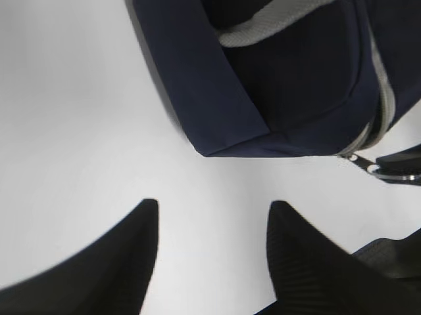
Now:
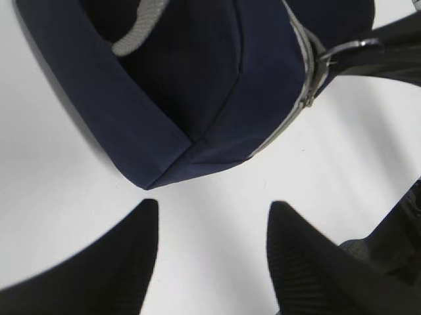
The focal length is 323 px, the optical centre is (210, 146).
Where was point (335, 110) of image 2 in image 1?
hidden
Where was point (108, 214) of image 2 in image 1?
[166, 167]
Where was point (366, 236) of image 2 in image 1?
[403, 238]
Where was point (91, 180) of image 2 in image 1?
[157, 133]
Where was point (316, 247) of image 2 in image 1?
on the gripper
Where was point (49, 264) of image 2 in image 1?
[112, 198]
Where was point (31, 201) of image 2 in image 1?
[106, 142]
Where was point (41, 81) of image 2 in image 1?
[129, 35]
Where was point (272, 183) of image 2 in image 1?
[320, 169]
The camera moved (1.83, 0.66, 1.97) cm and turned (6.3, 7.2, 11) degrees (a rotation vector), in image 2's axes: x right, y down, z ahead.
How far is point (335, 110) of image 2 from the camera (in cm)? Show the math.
Match in image 1: hidden, so can't triangulate
Depth by eye ≈ 48.6 cm
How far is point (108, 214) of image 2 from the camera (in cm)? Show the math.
Match in image 1: (166, 167)
Lens distortion: small
Without the rotation = (166, 167) rotated by (-6.3, -7.2, -11) degrees = (131, 216)
Shift in x = 131 - 108 = 23 px
Pixels from centre = 131 - 210 = -79 px
Depth = (focal length × move right - pixels from centre × move ahead) / shift = (323 × 1.83 - (-79) × 1.97) / 23 = (591.09 - (-155.63)) / 23 = 746.72 / 23 = 32.5 cm
